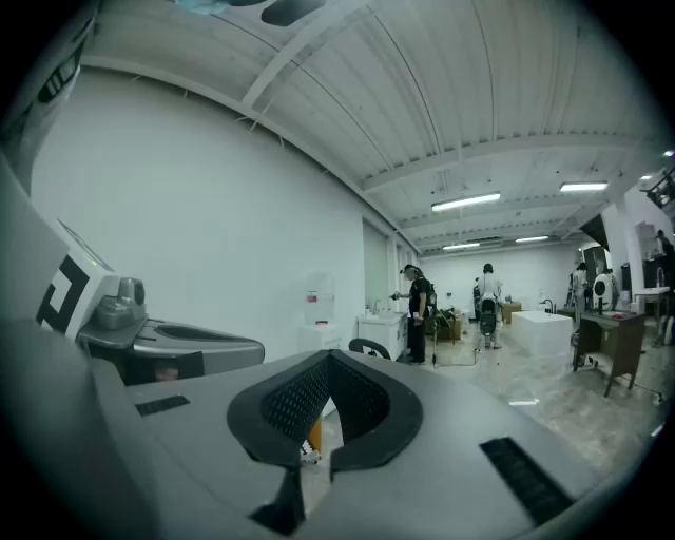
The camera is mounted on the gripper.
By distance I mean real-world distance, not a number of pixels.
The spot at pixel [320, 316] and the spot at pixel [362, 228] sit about 1.82 m from each other.
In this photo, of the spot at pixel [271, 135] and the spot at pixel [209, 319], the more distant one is the spot at pixel [271, 135].
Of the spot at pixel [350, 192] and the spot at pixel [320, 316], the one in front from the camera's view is the spot at pixel [320, 316].
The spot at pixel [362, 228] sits 2.66 m from the camera.
